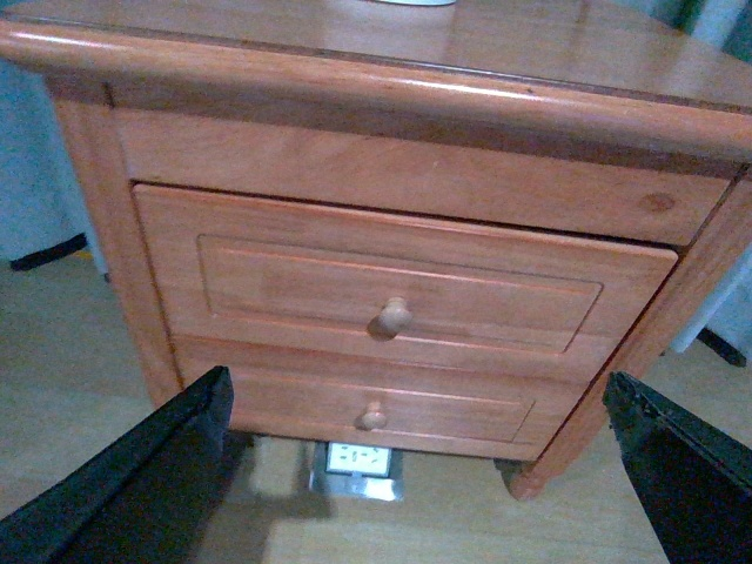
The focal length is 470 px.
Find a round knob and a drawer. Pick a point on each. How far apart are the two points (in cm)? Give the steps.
Round knob: pixel (395, 316), depth: about 34.2 cm
Drawer: pixel (252, 269), depth: about 34.4 cm
Difference in the image plane: about 11.0 cm
Depth difference = 34.4 - 34.2 = 0.2 cm
Straight-line distance = sqrt(difference in the image plane^2 + depth difference^2) = sqrt(11.0^2 + 0.2^2) = 11.0 cm
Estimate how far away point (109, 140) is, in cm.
28.2
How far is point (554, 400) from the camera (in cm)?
42.4
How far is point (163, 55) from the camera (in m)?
0.240
